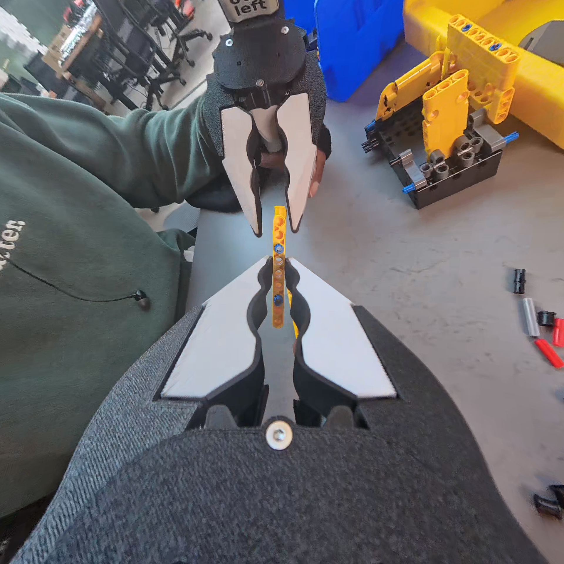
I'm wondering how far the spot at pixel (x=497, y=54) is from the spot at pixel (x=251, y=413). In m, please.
0.306 metres
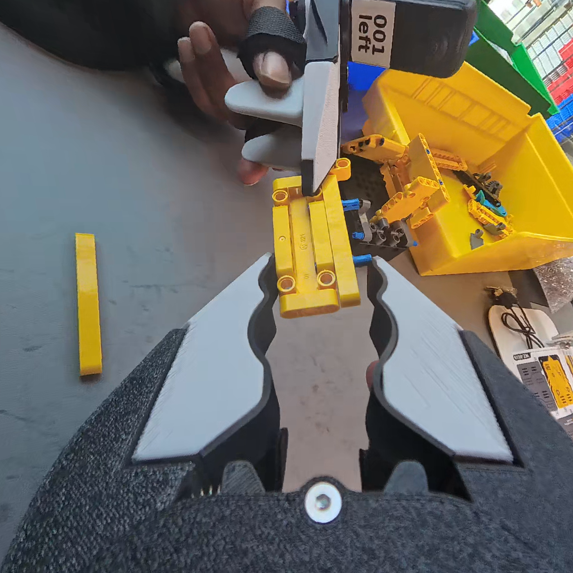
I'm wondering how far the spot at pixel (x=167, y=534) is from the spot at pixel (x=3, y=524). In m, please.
0.128 metres
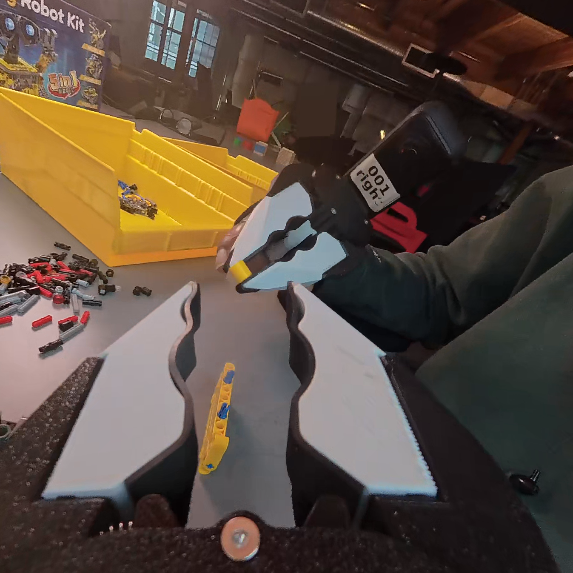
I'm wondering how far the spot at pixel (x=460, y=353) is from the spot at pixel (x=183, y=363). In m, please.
0.296 metres
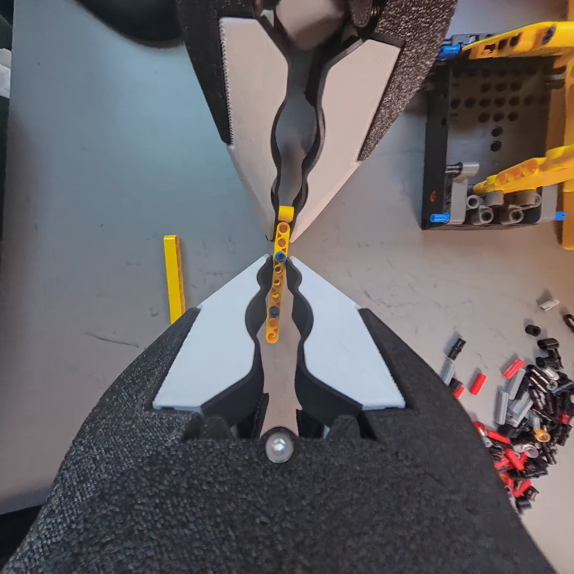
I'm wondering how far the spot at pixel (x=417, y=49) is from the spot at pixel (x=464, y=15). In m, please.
0.129 metres
